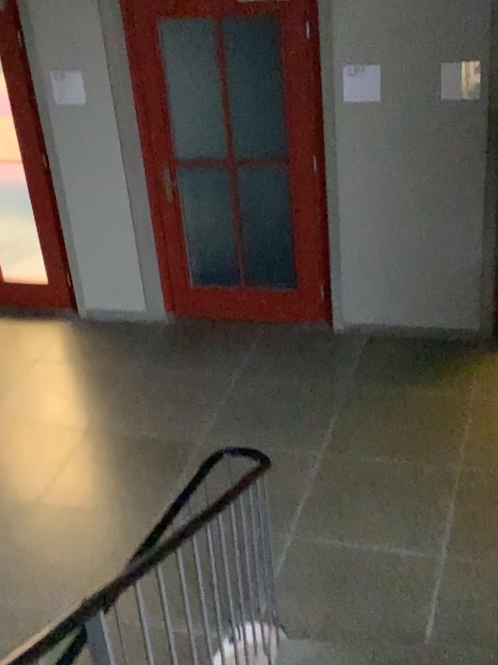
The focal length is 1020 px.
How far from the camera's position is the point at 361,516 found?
4.96 meters

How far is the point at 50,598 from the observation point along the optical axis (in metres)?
4.56

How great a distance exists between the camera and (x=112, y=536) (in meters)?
4.85

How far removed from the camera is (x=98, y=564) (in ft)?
15.4

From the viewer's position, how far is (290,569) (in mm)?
4682

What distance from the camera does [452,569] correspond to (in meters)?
4.58
